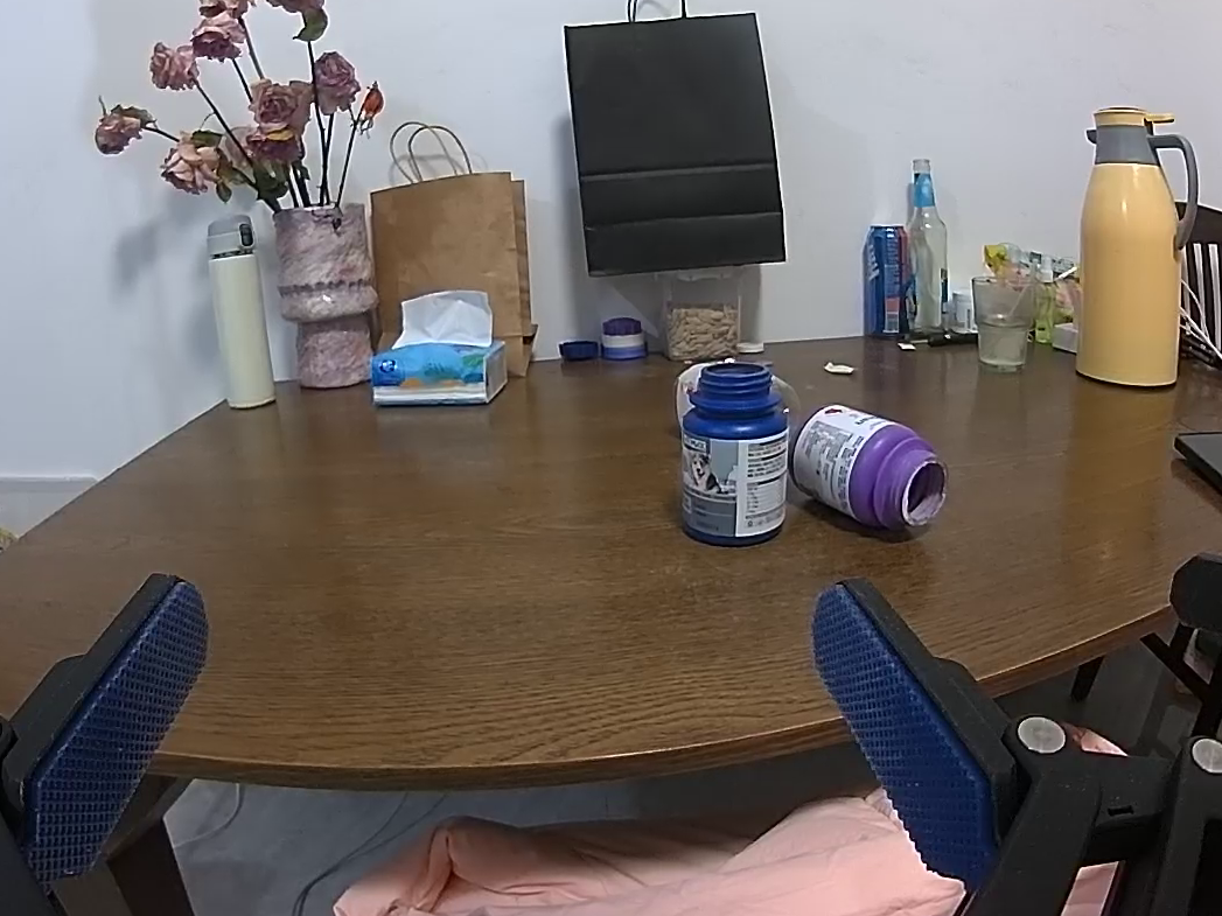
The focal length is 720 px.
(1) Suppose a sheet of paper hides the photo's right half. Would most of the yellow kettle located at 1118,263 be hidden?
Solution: yes
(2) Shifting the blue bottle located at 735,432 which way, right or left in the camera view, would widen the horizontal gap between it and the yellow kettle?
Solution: left
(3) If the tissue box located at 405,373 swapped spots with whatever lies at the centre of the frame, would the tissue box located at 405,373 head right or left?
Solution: right
